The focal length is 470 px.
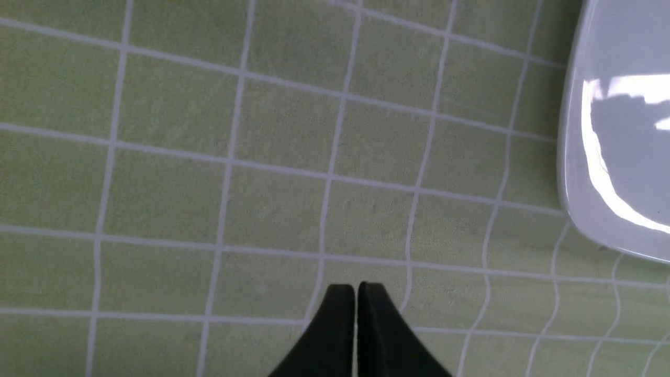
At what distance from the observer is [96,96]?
0.20 m

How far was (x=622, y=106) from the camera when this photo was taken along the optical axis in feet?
0.89

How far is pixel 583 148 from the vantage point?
263mm

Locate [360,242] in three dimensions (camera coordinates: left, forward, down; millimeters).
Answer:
(-12, 248, 25)

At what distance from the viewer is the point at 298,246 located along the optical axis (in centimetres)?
23.8

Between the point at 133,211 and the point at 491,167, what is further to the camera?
the point at 491,167

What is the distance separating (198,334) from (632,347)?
0.28m

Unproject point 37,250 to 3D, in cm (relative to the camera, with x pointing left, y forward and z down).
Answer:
(12.9, 20.4, 2.4)

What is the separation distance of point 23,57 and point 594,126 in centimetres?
27.9

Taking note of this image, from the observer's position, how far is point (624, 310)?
30.4cm

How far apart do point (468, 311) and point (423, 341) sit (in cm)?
3.2

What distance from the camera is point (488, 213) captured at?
268 mm

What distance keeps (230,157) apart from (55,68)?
0.256ft

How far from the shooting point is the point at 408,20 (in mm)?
233

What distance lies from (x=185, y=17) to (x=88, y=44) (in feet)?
0.13

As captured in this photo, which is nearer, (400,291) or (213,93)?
(213,93)

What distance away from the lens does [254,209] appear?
22.9 cm

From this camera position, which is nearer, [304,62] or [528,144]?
[304,62]

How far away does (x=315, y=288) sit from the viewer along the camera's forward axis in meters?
0.24

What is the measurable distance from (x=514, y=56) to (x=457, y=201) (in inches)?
3.26

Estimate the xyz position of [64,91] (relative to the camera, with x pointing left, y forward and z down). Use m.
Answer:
(0.113, 0.196, -0.042)
